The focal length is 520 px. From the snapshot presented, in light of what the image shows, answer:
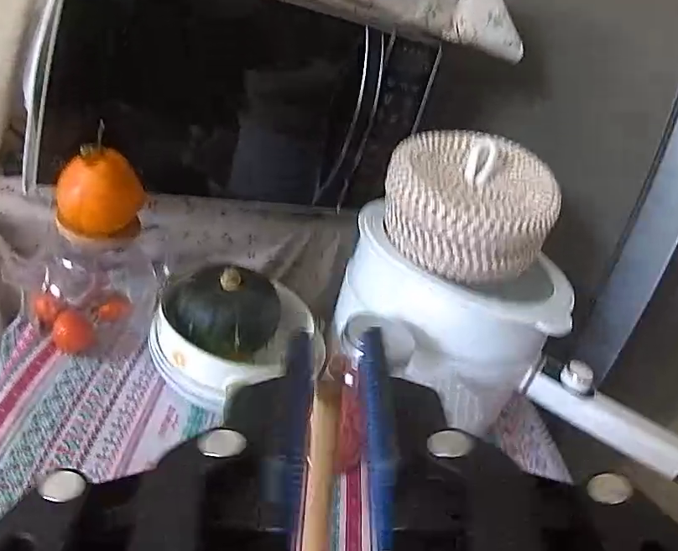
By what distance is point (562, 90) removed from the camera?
2.112 ft

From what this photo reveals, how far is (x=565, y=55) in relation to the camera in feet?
2.081

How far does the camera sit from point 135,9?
0.420 m

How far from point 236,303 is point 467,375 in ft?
0.718

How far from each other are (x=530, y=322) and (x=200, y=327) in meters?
0.289

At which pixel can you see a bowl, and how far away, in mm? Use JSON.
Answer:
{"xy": [199, 365], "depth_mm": 429}

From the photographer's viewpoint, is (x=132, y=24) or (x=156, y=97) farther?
(x=156, y=97)

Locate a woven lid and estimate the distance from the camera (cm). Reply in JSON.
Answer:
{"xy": [466, 257], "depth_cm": 41.4}

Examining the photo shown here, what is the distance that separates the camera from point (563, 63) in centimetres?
63.7

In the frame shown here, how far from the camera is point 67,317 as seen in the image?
45.6 centimetres

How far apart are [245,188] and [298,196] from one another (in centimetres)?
7.2

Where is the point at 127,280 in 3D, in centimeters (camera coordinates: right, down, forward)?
(-21.1, 0.8, 48.9)

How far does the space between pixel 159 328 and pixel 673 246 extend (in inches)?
22.34

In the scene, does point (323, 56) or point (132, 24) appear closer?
point (132, 24)

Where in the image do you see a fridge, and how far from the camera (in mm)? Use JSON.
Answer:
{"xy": [676, 4], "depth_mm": 477}

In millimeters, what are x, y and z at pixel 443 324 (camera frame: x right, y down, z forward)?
(90, 43, 441)

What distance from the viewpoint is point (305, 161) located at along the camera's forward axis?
610 mm

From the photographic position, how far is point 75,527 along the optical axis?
0.187 ft

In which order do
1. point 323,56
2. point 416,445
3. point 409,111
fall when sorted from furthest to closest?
point 409,111 → point 323,56 → point 416,445

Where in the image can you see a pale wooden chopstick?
(315,508)

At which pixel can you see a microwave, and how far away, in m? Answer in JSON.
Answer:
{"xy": [223, 104], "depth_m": 0.523}

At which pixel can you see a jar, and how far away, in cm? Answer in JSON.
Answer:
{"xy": [113, 279], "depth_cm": 47.1}

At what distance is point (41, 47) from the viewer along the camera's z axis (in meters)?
0.407
